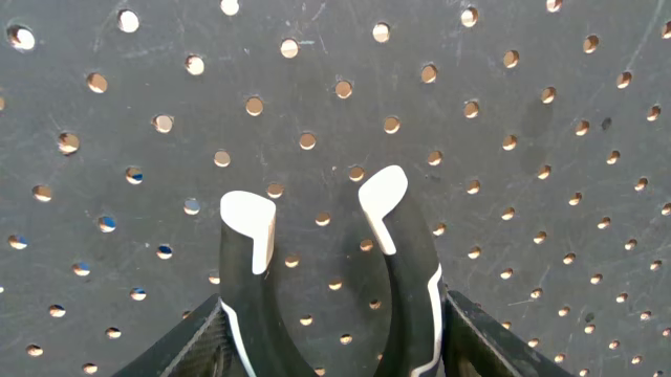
pixel x=306, y=208 depth from viewpoint - 10.9 cm
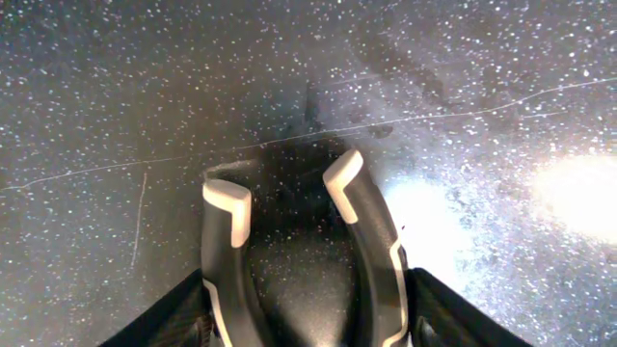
pixel x=474, y=91 depth from viewpoint - 9.0 cm
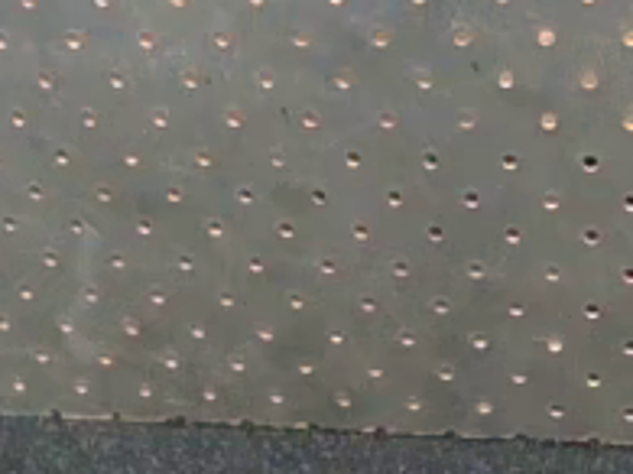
pixel x=504, y=430 depth from viewpoint - 36.9 cm
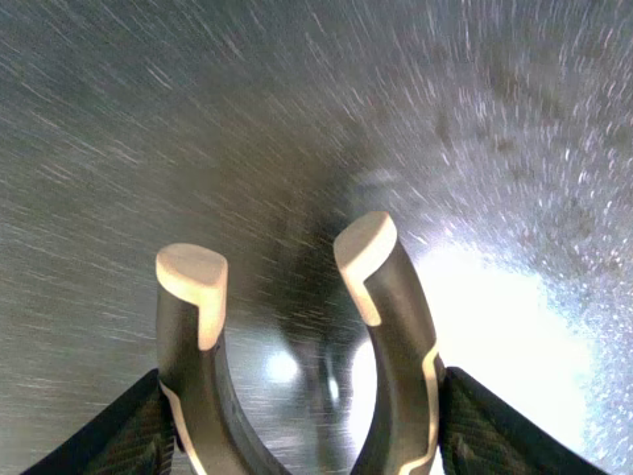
pixel x=541, y=253 depth from viewpoint - 15.1 cm
